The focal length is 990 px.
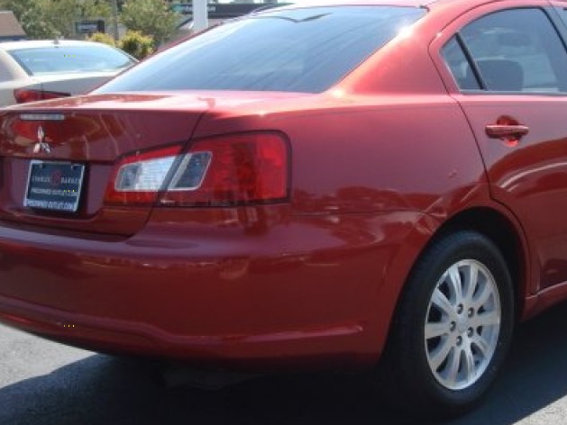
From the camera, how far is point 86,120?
3.50m

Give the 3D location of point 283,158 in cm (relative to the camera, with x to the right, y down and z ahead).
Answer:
(0, -17, 322)

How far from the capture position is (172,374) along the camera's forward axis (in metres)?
3.62

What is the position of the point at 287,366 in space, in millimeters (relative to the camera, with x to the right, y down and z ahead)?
(12, 516, 3318)

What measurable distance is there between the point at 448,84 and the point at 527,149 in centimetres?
44

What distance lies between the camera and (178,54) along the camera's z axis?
4.50m

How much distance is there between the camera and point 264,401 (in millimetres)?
4167

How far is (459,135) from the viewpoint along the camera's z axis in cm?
370

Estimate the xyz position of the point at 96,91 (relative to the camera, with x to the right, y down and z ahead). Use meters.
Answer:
(-0.79, -0.51, 4.28)

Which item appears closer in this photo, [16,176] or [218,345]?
[218,345]

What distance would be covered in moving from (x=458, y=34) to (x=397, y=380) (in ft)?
4.74

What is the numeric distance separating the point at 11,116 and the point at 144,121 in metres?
0.79

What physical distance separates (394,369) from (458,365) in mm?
342

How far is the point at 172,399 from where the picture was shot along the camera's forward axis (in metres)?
4.24

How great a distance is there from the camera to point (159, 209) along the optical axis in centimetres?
324

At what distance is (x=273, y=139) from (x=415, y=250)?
0.67m

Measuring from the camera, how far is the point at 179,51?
14.9ft

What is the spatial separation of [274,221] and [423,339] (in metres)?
0.80

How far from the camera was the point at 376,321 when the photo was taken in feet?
11.1

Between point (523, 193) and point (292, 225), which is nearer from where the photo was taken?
point (292, 225)

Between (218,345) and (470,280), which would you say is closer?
(218,345)
